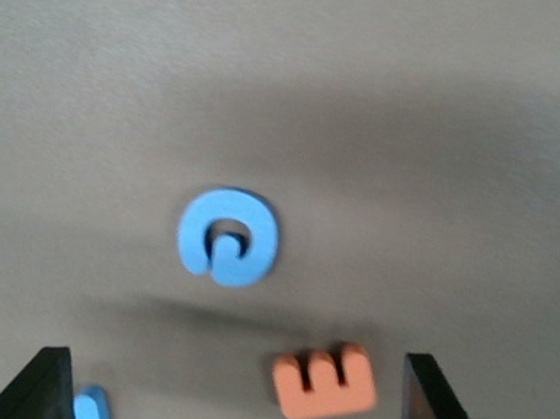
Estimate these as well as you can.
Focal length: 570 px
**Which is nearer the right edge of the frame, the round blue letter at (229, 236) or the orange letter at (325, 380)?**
The orange letter

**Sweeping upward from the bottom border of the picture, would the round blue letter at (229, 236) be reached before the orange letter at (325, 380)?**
No

